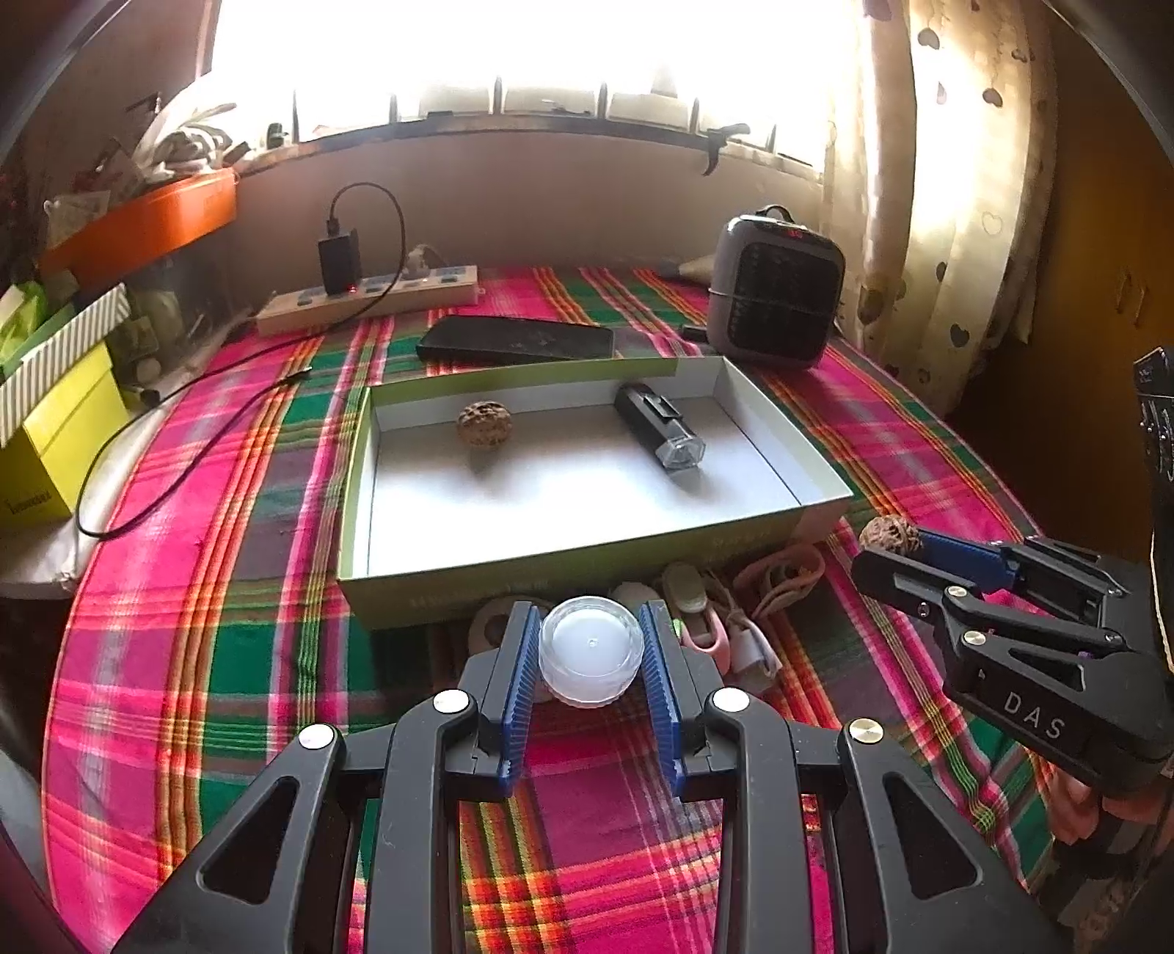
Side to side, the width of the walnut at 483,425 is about 30 millimetres.
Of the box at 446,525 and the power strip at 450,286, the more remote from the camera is the power strip.
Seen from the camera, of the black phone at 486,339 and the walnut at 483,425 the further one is the black phone.
